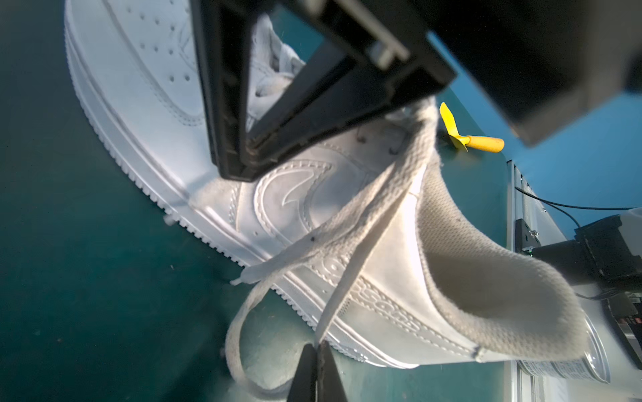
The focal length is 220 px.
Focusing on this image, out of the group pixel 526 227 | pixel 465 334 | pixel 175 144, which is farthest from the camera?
pixel 526 227

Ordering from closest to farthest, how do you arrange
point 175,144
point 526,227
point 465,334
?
point 465,334 → point 175,144 → point 526,227

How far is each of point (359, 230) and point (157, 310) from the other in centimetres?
10.6

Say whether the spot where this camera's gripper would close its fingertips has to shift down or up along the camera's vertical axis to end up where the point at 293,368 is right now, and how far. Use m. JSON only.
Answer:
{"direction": "down", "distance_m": 0.034}

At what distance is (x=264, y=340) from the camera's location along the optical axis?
0.131 metres

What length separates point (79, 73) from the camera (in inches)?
4.23

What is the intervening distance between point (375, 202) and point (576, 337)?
9.4 cm

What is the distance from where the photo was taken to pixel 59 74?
0.400 ft

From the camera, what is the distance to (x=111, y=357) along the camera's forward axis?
0.097 meters

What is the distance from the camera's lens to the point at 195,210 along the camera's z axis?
0.369 ft

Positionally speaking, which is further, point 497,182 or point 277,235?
point 497,182

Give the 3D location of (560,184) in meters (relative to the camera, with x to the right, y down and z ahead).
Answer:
(0.585, -0.068, 0.540)

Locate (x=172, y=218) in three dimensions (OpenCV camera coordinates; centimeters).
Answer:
(-8.0, 0.3, 12.4)

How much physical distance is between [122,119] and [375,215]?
0.121 meters

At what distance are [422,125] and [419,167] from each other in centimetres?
1.3

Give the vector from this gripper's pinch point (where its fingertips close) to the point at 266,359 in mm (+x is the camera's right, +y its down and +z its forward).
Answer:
(-28, 26, 34)

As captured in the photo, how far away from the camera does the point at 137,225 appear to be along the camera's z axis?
0.385ft

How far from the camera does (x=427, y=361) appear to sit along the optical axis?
106 mm

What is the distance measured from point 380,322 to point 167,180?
0.389 feet

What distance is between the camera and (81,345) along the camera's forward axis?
94mm

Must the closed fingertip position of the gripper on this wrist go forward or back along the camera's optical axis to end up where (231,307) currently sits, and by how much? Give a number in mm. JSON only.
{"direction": "forward", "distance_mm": 33}

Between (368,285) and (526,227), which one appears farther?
(526,227)

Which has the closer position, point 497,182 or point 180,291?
point 180,291

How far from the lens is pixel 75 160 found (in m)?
0.113

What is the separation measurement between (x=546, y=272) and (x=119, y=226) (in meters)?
0.208

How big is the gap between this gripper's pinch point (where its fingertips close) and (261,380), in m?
0.053

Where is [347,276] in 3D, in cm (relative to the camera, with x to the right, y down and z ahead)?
(1.2, 2.3, 8.8)
